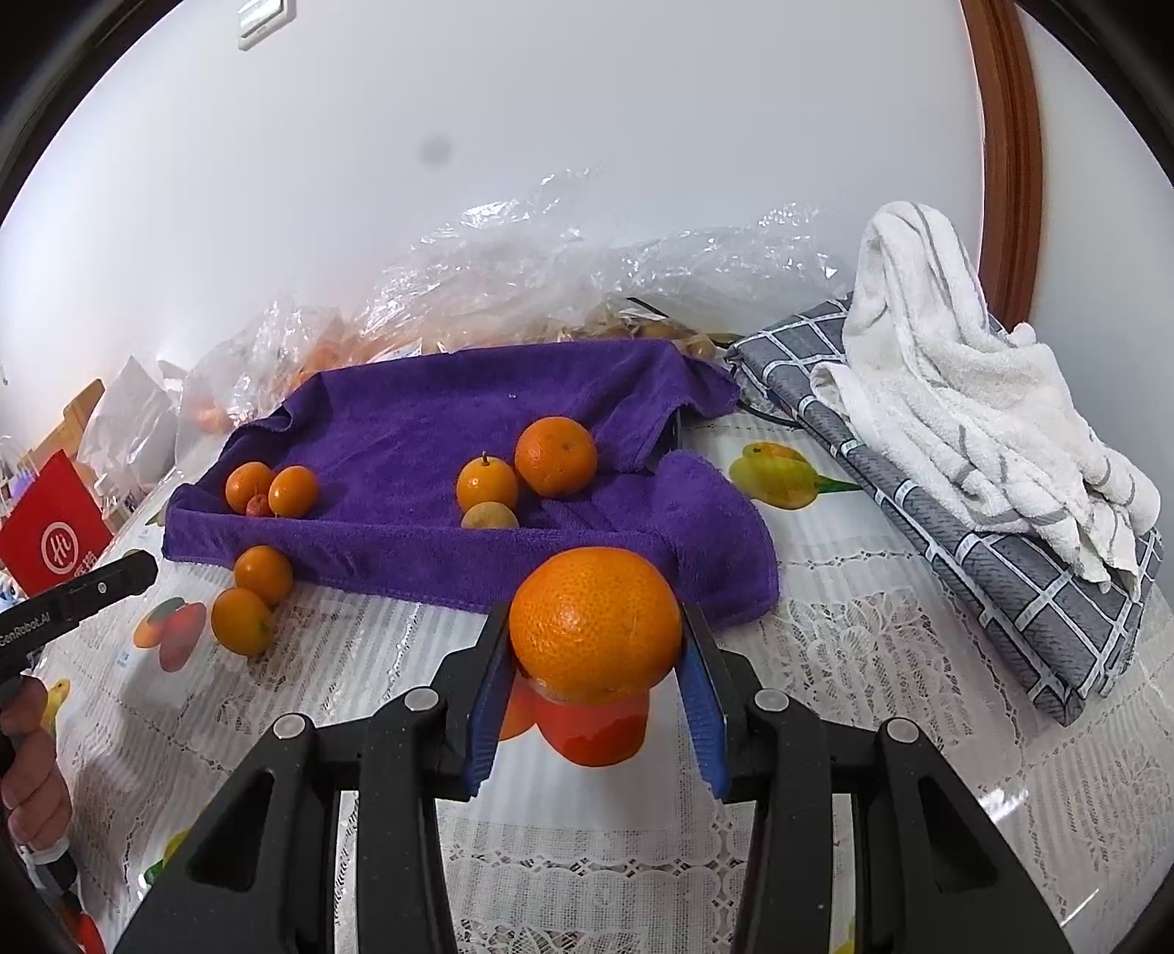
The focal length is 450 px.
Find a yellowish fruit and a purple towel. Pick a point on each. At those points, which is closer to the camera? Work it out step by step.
Yellowish fruit: pixel (491, 514), depth ≈ 19.3 cm
Purple towel: pixel (389, 435), depth ≈ 30.9 cm
Depths: 19.3 < 30.9
Answer: yellowish fruit
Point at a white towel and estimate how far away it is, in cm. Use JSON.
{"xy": [968, 405], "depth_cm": 16.7}
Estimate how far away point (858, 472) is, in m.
0.214
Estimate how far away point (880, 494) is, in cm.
19.9
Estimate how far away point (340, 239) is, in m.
0.380
